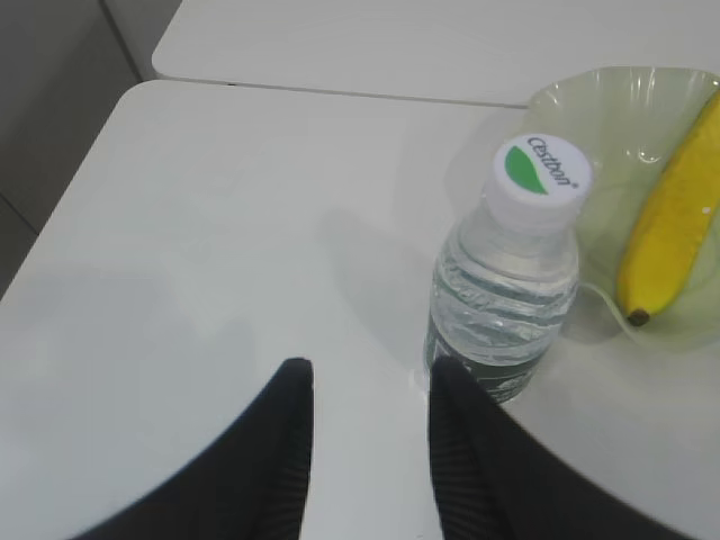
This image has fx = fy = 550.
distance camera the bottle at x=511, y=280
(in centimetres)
approx. 20.6 centimetres
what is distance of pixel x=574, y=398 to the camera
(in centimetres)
approx. 31.3 centimetres
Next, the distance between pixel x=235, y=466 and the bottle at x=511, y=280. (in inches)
approx. 5.9 inches
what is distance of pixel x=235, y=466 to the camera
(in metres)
approx. 0.077 metres
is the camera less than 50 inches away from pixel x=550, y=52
yep
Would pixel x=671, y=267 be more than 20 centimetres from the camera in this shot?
yep
